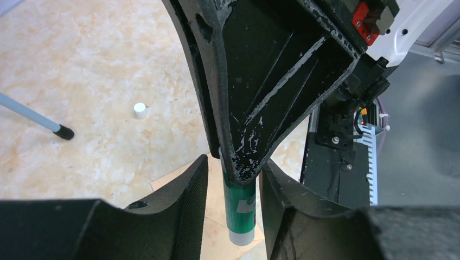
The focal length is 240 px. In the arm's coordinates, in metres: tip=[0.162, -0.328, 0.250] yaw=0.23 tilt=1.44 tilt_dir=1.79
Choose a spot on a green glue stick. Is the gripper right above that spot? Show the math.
Green glue stick: pixel (238, 194)
Where the gripper would land: (233, 160)
Offset right in the image ≈ 0.002 m
Offset up in the image ≈ -0.026 m
Image right, in the arm's axes = (cos(yaw), sin(yaw)) = (cos(0.23), sin(0.23)) = (0.974, 0.228)
Image up, in the arm's axes = (-sin(yaw), cos(yaw)) = (-0.228, 0.974)
Move = offset right * image right + offset up * image up = 0.002 * (0.974, 0.228) + (-0.026) * (-0.228, 0.974) = (0.008, -0.025) m
Target = tip + move = (0.162, -0.328) + (0.008, -0.025) = (0.170, -0.353) m
Distance to move = sqrt(0.008^2 + (-0.025)^2) = 0.026 m
Lined up (within 0.02 m)? 0.026 >= 0.02, so no
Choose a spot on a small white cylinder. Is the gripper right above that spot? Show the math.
Small white cylinder: pixel (141, 110)
Where the gripper would land: (233, 160)
Offset right in the image ≈ -0.148 m
Offset up in the image ≈ 0.185 m
Image right, in the arm's axes = (cos(yaw), sin(yaw)) = (cos(0.23), sin(0.23)) = (0.974, 0.228)
Image up, in the arm's axes = (-sin(yaw), cos(yaw)) = (-0.228, 0.974)
Move = offset right * image right + offset up * image up = -0.148 * (0.974, 0.228) + 0.185 * (-0.228, 0.974) = (-0.186, 0.146) m
Target = tip + move = (0.162, -0.328) + (-0.186, 0.146) = (-0.024, -0.182) m
Distance to move = sqrt((-0.186)^2 + 0.146^2) = 0.236 m
Lined up (within 0.02 m)? 0.236 >= 0.02, so no
